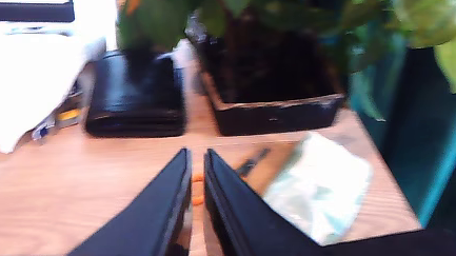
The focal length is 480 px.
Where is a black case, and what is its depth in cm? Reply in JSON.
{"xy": [136, 97], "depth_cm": 46.5}
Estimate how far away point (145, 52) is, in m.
0.523
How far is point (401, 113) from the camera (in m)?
0.641
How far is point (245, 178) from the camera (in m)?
0.417
